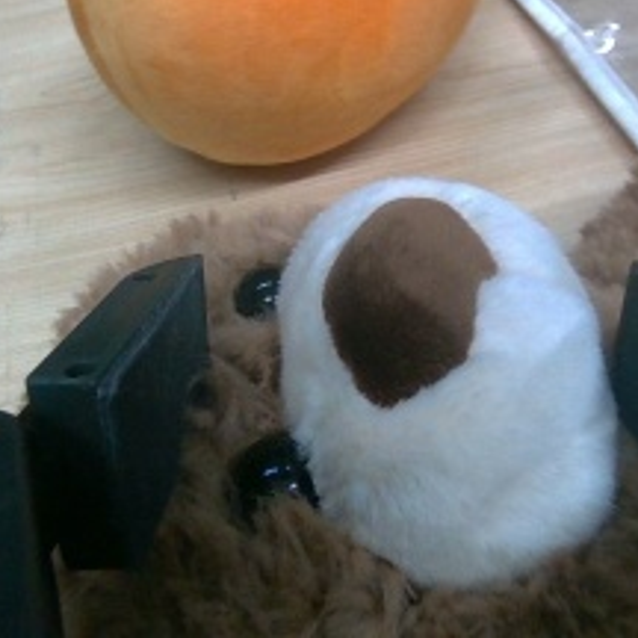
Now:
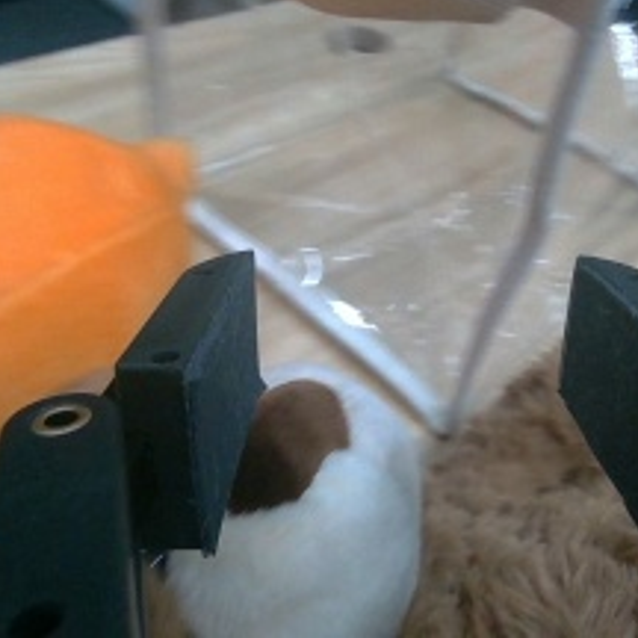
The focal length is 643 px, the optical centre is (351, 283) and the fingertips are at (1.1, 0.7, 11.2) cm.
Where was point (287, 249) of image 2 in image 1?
[592, 22]
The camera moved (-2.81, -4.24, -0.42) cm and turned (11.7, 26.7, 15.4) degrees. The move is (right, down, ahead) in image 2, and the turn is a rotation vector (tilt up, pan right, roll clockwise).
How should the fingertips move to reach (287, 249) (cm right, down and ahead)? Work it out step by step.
In image 1: (592, 22)
Lens distortion: small
With the camera's turn undone = (592, 22) rotated by (-11.7, -26.7, -15.4) degrees = (226, 162)
Parallax in y = 162 - 249 = -87 px
Pixels from centre = 162 - 283 = -121 px
Depth = (focal length * move down - pixels from centre * move ahead) / parallax = (643 * (-4.24) - (-121) * (-0.42)) / (-87) = (-2726.32 - 50.82) / (-87) = -2777.14 / (-87) = 31.9 cm
Right of the camera = (x - centre x) * depth / focal length = (287 - 351) * 31.9 / 643 = -3.2 cm
Down from the camera = (y - centre y) * depth / focal length = (249 - 283) * 31.9 / 643 = -1.7 cm
Offset = (right, down, depth) - fingertips = (-3.2, -1.7, 31.9) - (1.1, 0.7, 11.2) = (-4.3, -2.4, 20.7) cm
Would the fingertips close on that exact spot? no
